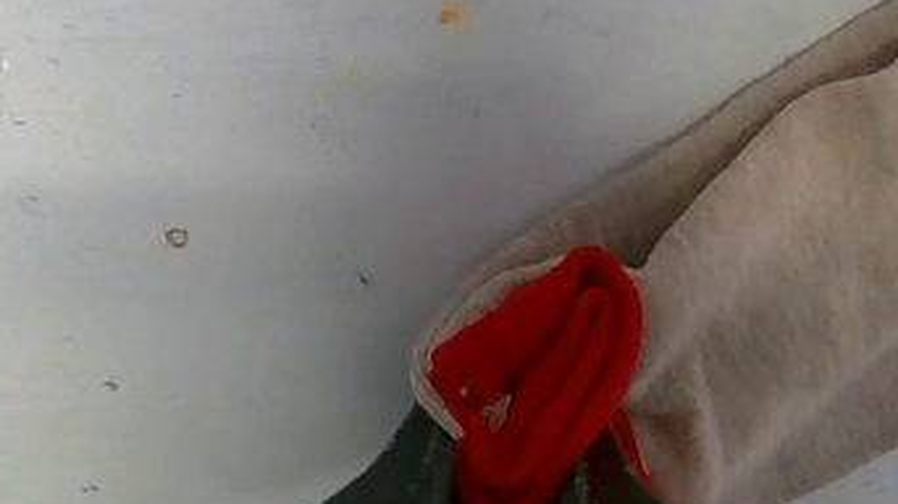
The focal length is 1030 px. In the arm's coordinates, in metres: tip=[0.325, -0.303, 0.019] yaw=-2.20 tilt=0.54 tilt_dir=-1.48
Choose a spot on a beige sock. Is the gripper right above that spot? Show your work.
Beige sock: pixel (857, 253)
Going straight down, the gripper lands at: (498, 378)
Gap right in the image: about 0.054 m
Gap up in the image: about 0.016 m
Image right, in the arm's axes = (cos(yaw), sin(yaw)) = (cos(-2.20), sin(-2.20)) = (-0.589, -0.808)
Image up, in the arm's axes = (-sin(yaw), cos(yaw)) = (0.808, -0.589)
Move = gap right * image right + gap up * image up = 0.054 * (-0.589, -0.808) + 0.016 * (0.808, -0.589) = (-0.019, -0.053) m
Goal = tip + move = (0.325, -0.303) + (-0.019, -0.053) = (0.306, -0.356) m
Distance to move = sqrt((-0.019)^2 + (-0.053)^2) = 0.056 m
Lined up (within 0.02 m)? 0.056 >= 0.02, so no
